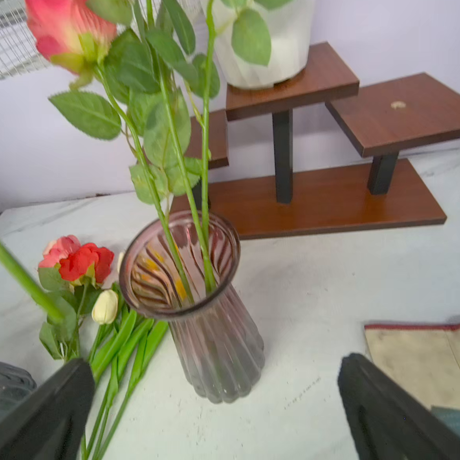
For the fingertips to be even with the stem near column 164, row 90, the arm must advance 0.163 m.
The gripper's remaining advance to be level with the white pot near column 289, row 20 is 0.274 m.
For alignment with the white pot, the direction of travel is right.
The lateral and vertical move bringing the gripper in line with the stem near column 164, row 90 is 0.040 m to the left and 0.079 m up.
